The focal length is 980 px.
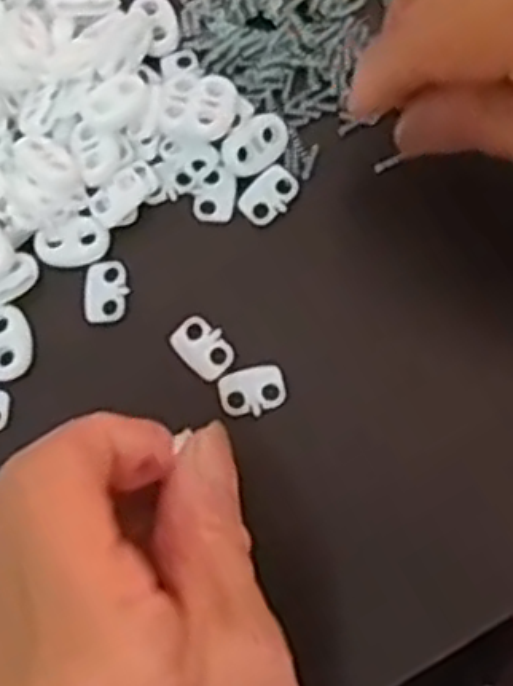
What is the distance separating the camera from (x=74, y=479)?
0.205m

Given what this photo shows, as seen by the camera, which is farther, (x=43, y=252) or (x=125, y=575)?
(x=43, y=252)

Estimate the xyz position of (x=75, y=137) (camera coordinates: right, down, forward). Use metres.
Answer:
(-0.056, -0.063, 0.296)

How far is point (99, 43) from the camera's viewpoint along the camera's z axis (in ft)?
0.973

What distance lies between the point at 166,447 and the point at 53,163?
99 mm

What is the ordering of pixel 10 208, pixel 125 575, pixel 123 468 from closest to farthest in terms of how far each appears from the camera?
1. pixel 125 575
2. pixel 123 468
3. pixel 10 208

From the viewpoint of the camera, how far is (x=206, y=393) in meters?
0.287

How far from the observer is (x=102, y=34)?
0.983 ft

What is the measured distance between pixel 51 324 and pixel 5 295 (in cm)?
1.6

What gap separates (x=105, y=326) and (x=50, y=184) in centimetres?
4.5

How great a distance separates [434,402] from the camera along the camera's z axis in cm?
36.6

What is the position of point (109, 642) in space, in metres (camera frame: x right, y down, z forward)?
(-0.027, 0.054, 0.186)

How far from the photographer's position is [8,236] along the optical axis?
0.287 metres

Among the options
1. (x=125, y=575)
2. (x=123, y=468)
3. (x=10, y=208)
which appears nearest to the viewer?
(x=125, y=575)

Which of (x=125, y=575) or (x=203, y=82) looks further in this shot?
(x=203, y=82)

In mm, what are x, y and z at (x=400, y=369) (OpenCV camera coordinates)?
(52, 9, 361)

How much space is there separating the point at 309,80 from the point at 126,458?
14.3 cm

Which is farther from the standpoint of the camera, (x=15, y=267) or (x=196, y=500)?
(x=15, y=267)

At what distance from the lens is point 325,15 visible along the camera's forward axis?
0.309 meters

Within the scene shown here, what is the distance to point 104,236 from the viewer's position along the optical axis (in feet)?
0.972

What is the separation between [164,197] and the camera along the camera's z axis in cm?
30.1

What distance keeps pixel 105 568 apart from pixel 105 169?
138 millimetres

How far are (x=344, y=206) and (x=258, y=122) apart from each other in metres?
0.053
